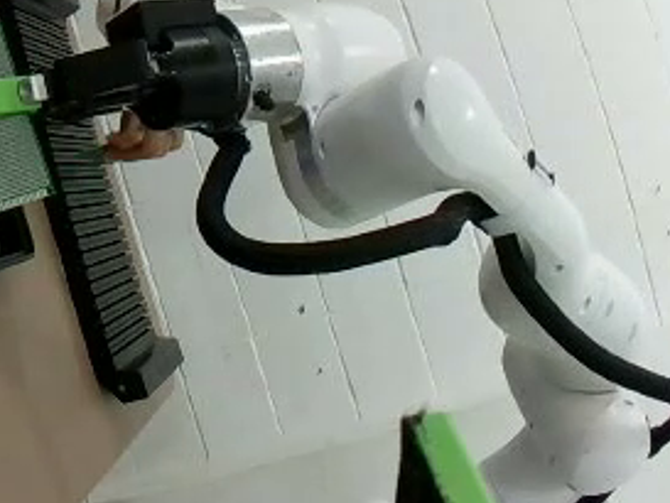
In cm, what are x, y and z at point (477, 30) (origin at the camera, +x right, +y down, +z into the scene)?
(34.8, -51.6, 205.6)

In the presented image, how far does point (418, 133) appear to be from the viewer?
56.6 cm

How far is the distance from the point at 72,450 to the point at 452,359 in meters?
1.40

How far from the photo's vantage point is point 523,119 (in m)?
2.06

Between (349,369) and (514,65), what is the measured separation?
812 millimetres

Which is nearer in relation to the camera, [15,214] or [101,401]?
[15,214]

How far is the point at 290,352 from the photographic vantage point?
2.10 meters

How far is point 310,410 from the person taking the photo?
2.10 metres

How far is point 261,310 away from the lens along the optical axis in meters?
2.10

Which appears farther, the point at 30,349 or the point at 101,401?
the point at 101,401

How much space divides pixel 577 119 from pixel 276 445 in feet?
3.46

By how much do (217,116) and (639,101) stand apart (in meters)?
1.68

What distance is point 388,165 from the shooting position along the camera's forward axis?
23.30 inches

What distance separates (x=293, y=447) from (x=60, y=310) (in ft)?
4.46

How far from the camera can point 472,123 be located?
0.58 m

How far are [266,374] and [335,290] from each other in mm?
258

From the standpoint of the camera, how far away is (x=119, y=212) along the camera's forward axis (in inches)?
40.84

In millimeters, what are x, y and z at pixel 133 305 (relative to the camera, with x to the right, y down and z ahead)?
(-226, 63, 989)

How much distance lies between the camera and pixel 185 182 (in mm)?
2094

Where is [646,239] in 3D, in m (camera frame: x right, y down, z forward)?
(0.753, -0.019, 2.059)
